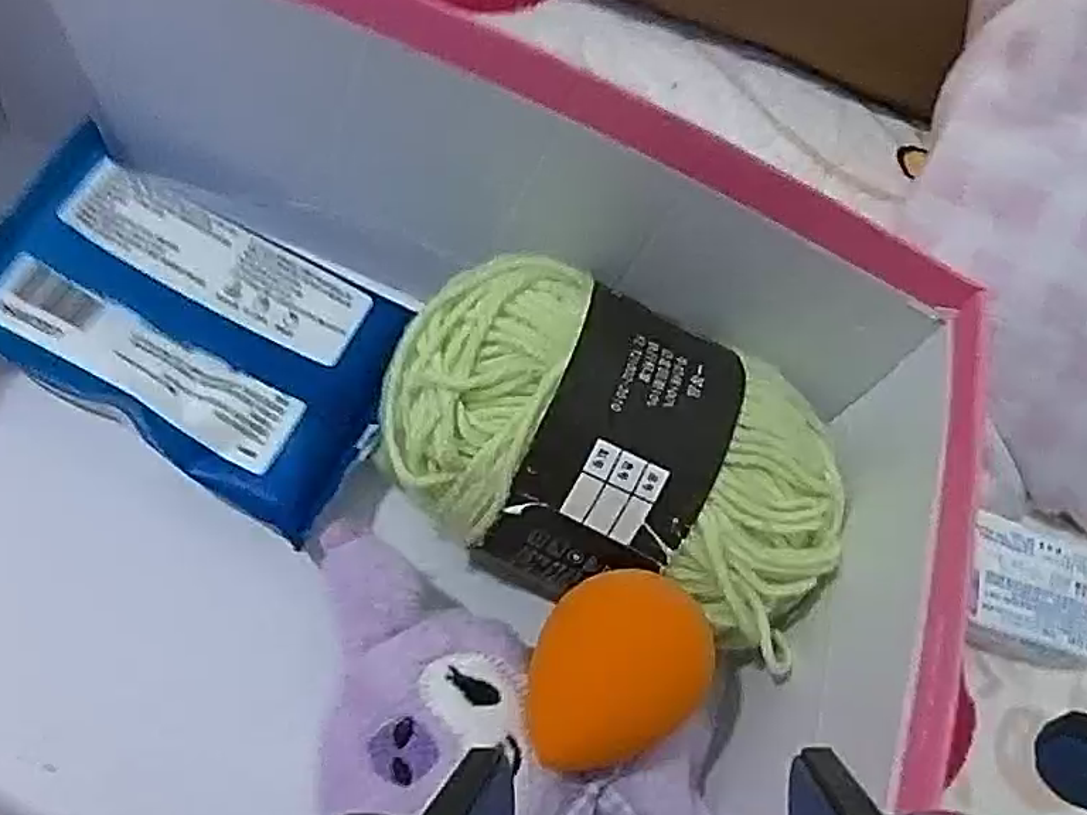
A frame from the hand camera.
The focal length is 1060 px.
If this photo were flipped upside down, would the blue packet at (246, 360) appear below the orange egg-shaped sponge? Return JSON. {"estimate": "yes"}
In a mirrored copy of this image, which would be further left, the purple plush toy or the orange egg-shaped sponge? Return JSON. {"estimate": "the orange egg-shaped sponge"}
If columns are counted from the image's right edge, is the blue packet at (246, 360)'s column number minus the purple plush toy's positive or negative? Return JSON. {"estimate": "positive"}
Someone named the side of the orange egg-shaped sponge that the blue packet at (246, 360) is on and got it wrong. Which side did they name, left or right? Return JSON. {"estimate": "right"}
